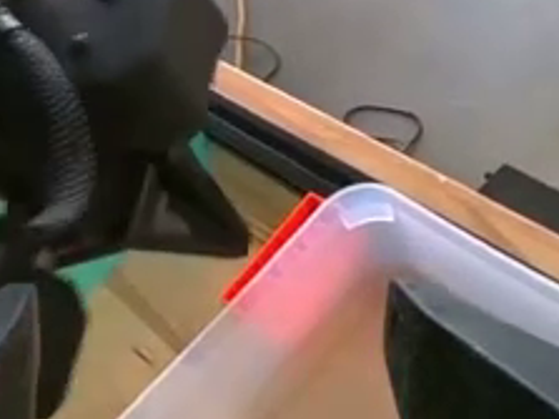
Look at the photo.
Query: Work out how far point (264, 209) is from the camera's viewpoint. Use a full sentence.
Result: The z-distance from the camera to point (264, 209) is 40.5 cm.
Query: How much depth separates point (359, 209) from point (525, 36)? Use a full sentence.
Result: The front-to-back separation from point (359, 209) back to point (525, 36) is 122.3 cm.
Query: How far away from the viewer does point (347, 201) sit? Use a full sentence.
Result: The scene depth at point (347, 201) is 31.7 cm.
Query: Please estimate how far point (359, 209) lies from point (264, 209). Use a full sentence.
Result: The straight-line distance between point (359, 209) and point (264, 209) is 9.4 cm.
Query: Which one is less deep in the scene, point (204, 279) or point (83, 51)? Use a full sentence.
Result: Between point (204, 279) and point (83, 51), the one more in the foreground is point (83, 51).
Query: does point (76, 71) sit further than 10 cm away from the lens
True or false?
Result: true
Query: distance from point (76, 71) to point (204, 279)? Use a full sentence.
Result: Going straight from point (76, 71) to point (204, 279) covers 18.8 cm.
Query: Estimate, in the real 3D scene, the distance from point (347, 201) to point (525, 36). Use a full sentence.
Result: The Euclidean distance from point (347, 201) to point (525, 36) measures 132.9 cm.
